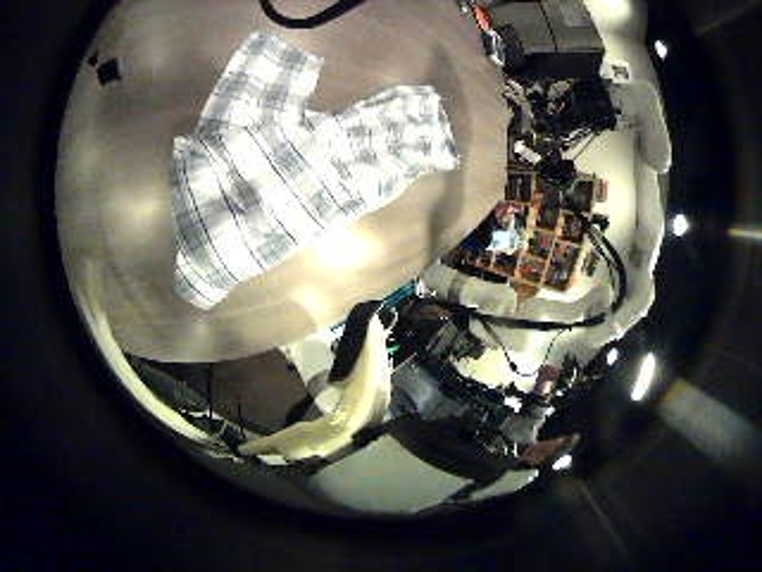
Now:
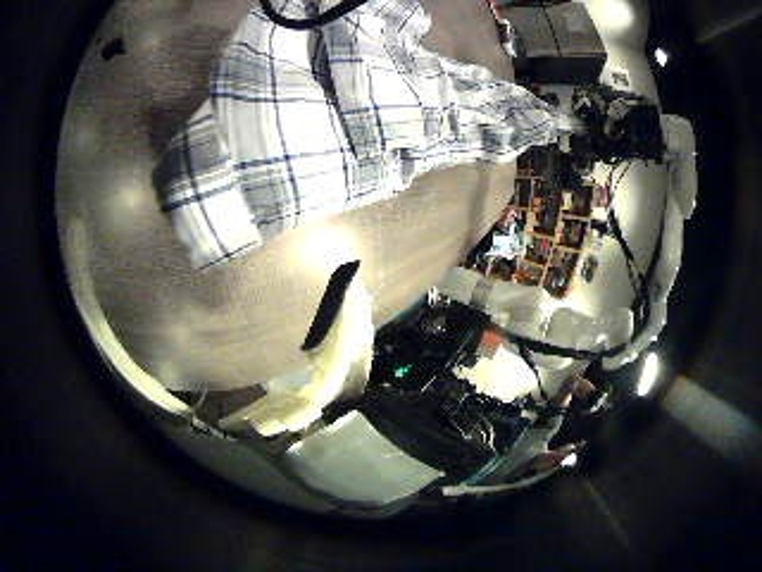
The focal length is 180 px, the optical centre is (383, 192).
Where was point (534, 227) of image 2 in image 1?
[536, 222]
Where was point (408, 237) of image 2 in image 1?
[382, 247]
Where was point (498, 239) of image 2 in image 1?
[498, 234]
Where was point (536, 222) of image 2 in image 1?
[538, 217]
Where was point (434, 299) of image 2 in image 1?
[422, 290]
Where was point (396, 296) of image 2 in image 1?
[377, 285]
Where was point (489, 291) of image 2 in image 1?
[462, 286]
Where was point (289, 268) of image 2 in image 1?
[309, 268]
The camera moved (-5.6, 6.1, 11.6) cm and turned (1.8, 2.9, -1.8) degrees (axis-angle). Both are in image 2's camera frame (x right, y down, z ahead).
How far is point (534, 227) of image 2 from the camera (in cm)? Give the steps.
In image 1: (536, 222)
Lens distortion: too large to triangulate
Depth by eye ~ 179.9 cm
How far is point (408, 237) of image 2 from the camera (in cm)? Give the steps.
In image 1: (382, 247)
Lens distortion: small
Corrected for the turn = (382, 247) rotated by (-1.8, -2.9, 1.8) degrees = (371, 253)
Shift in x = 371 - 408 = -37 px
Pixels from centre = 371 - 383 = -12 px
Depth = (focal length * move right - pixels from centre * move ahead) / shift = (180 * (-5.6) - (-12) * 11.6) / (-37) = (-1008 - (-139.2)) / (-37) = -868.8 / (-37) = 23.5 cm
